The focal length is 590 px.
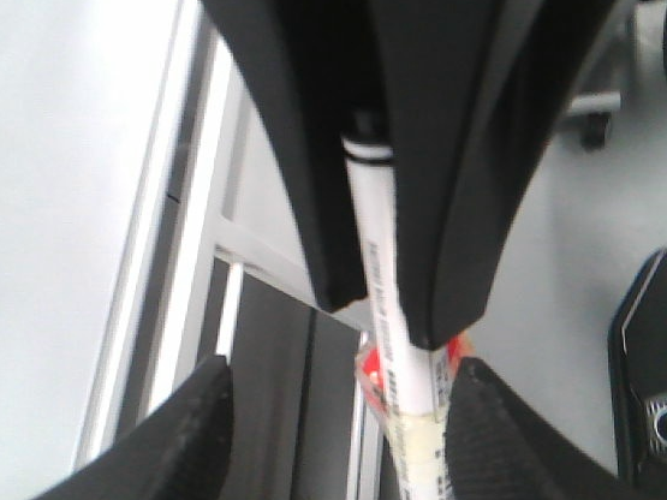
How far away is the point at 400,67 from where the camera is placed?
7.4cm

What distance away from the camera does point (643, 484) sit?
83.4 cm

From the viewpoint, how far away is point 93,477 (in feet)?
0.239

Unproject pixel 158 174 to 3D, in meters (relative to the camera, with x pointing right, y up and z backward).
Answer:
(-0.100, 0.043, -0.338)

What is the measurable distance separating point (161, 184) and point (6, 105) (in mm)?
96

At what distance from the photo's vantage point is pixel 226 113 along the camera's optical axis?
0.403 meters

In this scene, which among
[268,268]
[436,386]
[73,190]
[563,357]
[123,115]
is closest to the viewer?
[436,386]

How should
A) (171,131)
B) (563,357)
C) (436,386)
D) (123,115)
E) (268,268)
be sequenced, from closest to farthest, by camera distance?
1. (436,386)
2. (123,115)
3. (171,131)
4. (268,268)
5. (563,357)

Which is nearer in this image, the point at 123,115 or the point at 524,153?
the point at 524,153

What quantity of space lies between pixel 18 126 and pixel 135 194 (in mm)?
75

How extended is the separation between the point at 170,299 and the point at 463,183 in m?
0.303

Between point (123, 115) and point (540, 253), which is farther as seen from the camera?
point (540, 253)

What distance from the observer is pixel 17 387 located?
0.857 ft

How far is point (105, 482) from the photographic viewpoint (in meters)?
0.072

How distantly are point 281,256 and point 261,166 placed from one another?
7.2cm

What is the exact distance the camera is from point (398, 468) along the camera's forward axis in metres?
0.133

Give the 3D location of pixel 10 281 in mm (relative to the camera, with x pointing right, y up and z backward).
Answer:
(-138, -13, -258)

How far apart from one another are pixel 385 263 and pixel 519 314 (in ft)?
3.334

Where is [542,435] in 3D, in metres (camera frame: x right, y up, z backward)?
(0.030, -0.026, -0.085)

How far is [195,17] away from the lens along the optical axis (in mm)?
371

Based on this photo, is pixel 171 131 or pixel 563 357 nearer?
pixel 171 131

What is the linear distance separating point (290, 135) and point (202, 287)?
293 millimetres

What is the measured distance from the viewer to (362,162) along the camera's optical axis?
95mm
